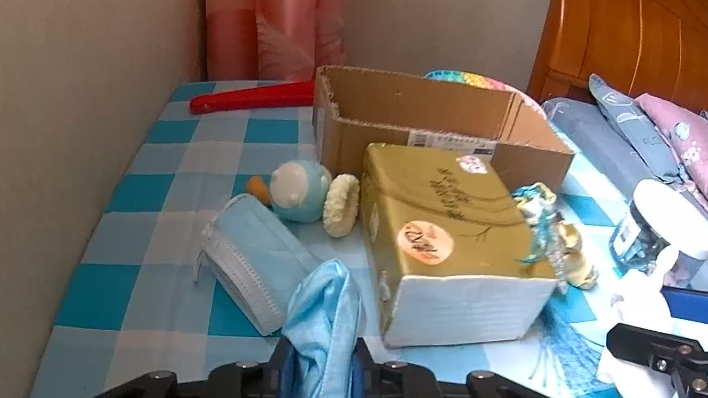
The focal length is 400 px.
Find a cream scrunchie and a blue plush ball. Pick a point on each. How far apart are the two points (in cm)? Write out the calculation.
Cream scrunchie: pixel (343, 193), depth ≈ 27.1 cm
Blue plush ball: pixel (299, 186), depth ≈ 27.0 cm
Gap in the image plane ≈ 3.1 cm
Depth gap = 27.1 − 27.0 = 0.1 cm
Straight-line distance = √(gap in the image plane² + depth gap²) = √(3.1² + 0.1²) = 3.1 cm
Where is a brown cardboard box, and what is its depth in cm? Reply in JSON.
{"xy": [361, 106], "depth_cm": 40.1}
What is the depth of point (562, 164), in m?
0.31
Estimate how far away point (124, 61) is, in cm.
30.9
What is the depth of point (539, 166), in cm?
30.9
